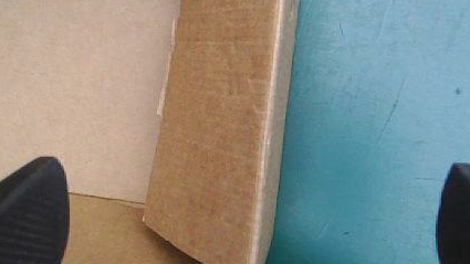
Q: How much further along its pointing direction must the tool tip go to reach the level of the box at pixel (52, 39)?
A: 24.1 centimeters
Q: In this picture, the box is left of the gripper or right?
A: Left
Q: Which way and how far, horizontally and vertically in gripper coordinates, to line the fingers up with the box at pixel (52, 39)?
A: 13.2 centimeters left and 4.6 centimeters down
